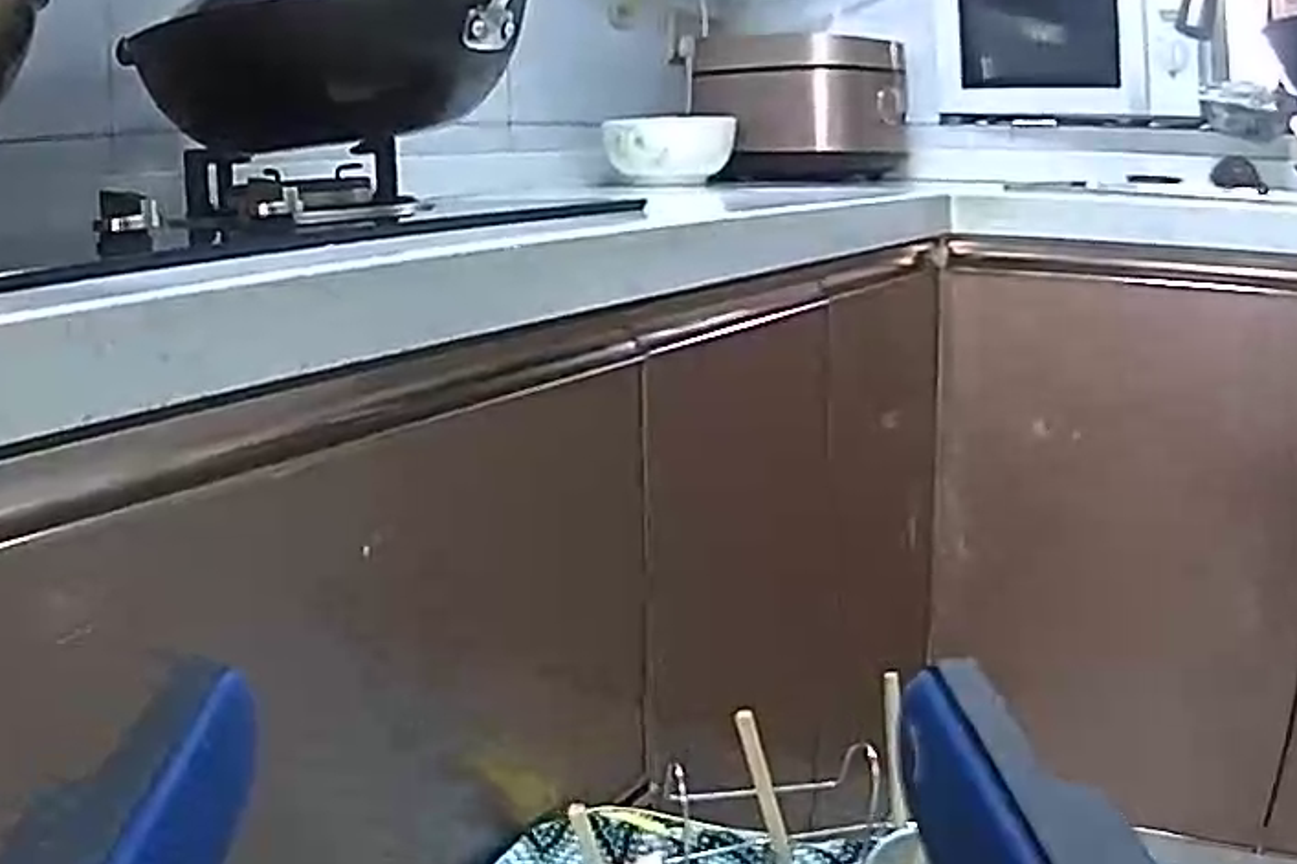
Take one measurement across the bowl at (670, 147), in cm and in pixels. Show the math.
Real size: about 17.0 cm
Opposite edges: (605, 155), (733, 149)
Size in the image = sqrt((733 - 605)^2 + (155 - 149)^2) = 128 px
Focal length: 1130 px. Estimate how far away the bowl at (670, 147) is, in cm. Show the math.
Distance = focal length * real size / size in the image = 1130 * 17.0 / 128 = 150.1 cm
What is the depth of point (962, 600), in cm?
122.4
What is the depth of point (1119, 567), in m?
1.11
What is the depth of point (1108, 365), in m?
1.09
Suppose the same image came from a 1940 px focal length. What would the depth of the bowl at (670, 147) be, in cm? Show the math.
Distance = focal length * real size / size in the image = 1940 * 17.0 / 128 = 257.7 cm
